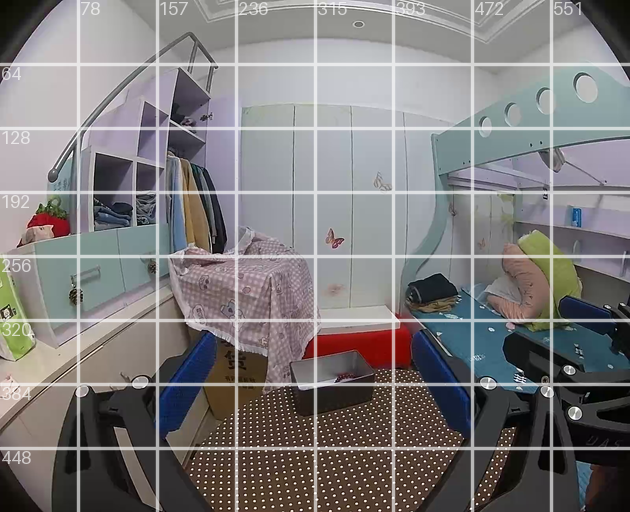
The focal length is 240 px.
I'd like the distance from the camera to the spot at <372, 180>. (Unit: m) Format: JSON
{"answer_m": 1.59}
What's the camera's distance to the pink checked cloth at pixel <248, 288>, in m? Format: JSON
{"answer_m": 0.91}
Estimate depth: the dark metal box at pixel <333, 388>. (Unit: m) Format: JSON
{"answer_m": 0.38}
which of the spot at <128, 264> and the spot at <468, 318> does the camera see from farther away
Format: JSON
{"answer": "spot at <468, 318>"}
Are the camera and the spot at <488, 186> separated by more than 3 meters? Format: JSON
{"answer": false}
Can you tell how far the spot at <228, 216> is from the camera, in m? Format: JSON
{"answer_m": 1.52}
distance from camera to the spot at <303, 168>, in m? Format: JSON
{"answer_m": 1.56}
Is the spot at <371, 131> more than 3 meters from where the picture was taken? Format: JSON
{"answer": false}
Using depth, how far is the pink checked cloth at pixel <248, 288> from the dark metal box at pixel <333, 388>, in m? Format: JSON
{"answer_m": 0.61}
